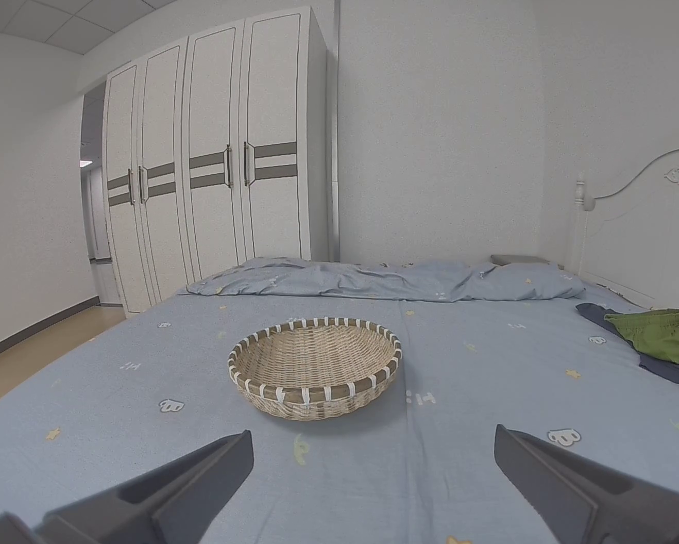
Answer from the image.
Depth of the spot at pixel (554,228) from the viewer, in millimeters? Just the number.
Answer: 1487
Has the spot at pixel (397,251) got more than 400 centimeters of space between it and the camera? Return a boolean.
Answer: False
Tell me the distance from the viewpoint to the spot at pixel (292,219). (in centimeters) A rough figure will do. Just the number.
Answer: 145
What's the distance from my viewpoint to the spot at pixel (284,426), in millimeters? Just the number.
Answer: 342
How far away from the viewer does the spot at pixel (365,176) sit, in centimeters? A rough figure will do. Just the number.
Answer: 184
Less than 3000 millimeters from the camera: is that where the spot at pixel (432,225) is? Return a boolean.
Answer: True
